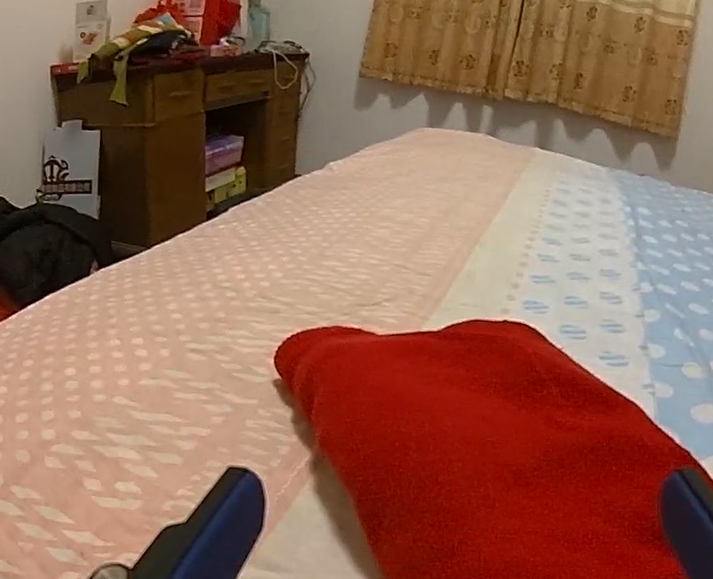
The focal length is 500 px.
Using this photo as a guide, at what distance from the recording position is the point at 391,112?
2354 millimetres

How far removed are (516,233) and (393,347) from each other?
1.443 ft

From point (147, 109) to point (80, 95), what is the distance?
1.186 feet

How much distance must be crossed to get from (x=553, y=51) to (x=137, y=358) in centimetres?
211.7

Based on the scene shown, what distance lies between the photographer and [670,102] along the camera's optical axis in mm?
1768

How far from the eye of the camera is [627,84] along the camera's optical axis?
1.824 m

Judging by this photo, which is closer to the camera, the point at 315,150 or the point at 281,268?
the point at 281,268

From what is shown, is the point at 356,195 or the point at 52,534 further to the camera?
the point at 356,195

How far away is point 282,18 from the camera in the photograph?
2.352m

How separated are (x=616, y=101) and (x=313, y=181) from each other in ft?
5.539

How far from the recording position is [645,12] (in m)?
1.663

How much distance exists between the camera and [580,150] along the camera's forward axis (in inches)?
81.83

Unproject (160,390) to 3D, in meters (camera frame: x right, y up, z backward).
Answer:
(-0.141, -0.067, -0.331)

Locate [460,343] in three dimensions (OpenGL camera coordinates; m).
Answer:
(0.072, -0.037, -0.340)

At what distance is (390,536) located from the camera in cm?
19.9

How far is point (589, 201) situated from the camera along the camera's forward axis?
2.881ft

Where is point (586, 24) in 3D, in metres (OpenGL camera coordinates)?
(0.935, 1.197, -1.798)

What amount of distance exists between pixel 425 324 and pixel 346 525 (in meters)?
0.242

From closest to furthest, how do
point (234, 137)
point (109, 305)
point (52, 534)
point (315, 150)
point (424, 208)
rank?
point (52, 534)
point (109, 305)
point (424, 208)
point (234, 137)
point (315, 150)

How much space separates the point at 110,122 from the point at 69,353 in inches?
59.45

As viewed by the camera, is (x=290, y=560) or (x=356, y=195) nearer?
(x=290, y=560)

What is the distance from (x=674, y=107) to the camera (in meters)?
1.768

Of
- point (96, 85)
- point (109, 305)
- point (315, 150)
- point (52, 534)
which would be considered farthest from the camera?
point (315, 150)
